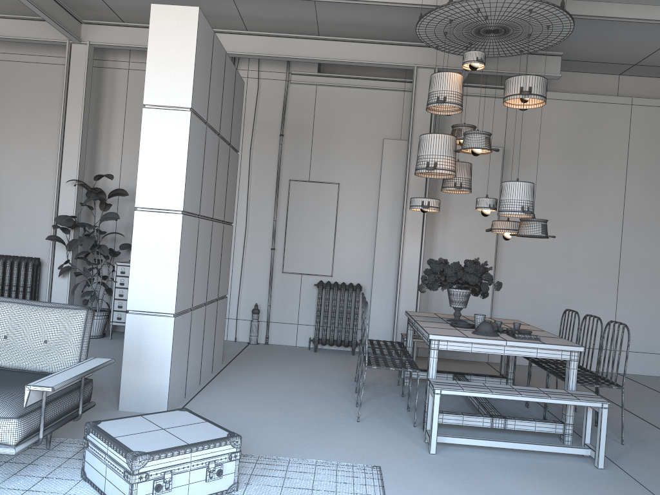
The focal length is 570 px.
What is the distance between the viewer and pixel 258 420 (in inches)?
179

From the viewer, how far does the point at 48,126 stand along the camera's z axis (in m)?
8.24

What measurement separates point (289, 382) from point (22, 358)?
2.90 meters

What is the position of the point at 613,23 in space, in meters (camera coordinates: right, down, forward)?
(3.34, -2.64, 6.74)

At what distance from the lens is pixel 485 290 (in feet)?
17.9

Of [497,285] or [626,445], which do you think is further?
[497,285]

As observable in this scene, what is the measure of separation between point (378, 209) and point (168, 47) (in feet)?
13.3

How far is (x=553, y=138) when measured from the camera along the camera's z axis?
805 centimetres

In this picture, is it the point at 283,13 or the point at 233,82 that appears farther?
the point at 283,13

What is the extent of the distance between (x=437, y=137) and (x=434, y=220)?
8.20 ft

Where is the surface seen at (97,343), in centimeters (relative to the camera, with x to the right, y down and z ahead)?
(-291, 121, 717)

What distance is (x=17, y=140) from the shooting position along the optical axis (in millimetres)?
8253

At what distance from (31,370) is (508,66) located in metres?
6.50

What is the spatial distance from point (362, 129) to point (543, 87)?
310cm

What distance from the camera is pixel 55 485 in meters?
3.11

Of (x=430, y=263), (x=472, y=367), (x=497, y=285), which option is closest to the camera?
(x=497, y=285)

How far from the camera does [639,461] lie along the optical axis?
4.28m

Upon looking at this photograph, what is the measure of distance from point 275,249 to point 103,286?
234 cm

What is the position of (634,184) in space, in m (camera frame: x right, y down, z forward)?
(4.27, -0.88, 8.01)

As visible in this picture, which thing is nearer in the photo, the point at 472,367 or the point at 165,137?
the point at 165,137

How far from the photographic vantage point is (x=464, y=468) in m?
3.85

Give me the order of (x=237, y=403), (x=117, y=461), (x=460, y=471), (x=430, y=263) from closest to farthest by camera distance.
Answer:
(x=117, y=461), (x=460, y=471), (x=237, y=403), (x=430, y=263)

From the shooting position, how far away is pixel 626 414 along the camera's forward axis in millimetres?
5702
